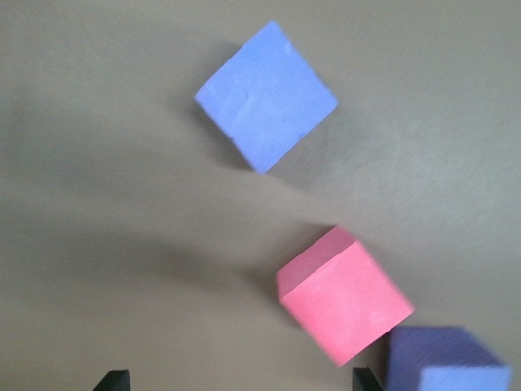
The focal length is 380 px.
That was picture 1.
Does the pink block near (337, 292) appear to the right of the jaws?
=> yes
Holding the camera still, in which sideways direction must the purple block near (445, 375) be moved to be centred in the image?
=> left
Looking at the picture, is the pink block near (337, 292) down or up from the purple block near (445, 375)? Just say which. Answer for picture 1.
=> up
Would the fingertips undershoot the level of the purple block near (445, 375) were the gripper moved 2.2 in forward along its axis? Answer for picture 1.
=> yes
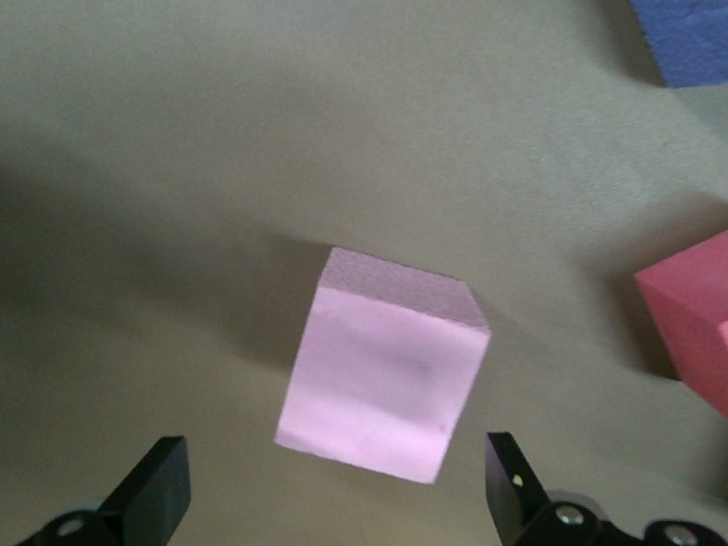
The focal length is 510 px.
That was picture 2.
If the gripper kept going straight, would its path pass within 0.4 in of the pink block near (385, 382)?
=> no
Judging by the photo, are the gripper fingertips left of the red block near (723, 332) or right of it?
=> left
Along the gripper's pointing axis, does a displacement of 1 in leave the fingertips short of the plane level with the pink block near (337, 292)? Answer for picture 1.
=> yes
